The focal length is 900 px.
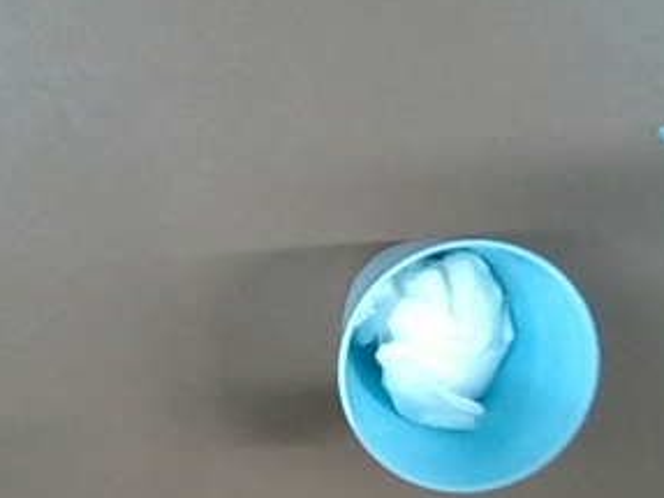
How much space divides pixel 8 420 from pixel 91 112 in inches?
4.92

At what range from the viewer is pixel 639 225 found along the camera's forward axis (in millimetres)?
351

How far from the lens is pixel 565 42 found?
1.114 feet

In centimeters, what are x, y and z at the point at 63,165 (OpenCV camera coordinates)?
(-10.0, -3.1, 33.1)

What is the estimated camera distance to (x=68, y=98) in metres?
0.328

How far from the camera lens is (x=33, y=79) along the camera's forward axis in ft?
1.070

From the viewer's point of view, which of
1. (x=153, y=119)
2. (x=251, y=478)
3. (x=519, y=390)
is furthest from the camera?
(x=251, y=478)

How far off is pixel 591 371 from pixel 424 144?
10.9 centimetres

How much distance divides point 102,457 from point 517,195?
0.190 metres

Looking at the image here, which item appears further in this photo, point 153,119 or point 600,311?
point 600,311

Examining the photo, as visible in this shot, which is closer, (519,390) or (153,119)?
(519,390)

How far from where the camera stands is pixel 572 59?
0.340 m

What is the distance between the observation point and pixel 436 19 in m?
0.335

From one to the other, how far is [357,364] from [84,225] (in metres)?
0.115

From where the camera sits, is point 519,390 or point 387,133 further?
point 387,133

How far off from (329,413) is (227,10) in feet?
0.516

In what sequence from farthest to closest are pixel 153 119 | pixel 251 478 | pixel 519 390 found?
1. pixel 251 478
2. pixel 153 119
3. pixel 519 390

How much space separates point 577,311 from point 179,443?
0.534ft

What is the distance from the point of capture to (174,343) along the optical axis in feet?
1.128

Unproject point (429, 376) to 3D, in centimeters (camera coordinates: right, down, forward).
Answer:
(3.2, 4.3, 30.5)

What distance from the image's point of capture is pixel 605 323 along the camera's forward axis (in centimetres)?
35.6

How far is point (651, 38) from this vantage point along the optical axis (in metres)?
0.341

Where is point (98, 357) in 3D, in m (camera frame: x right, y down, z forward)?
(-0.091, 0.042, 0.342)
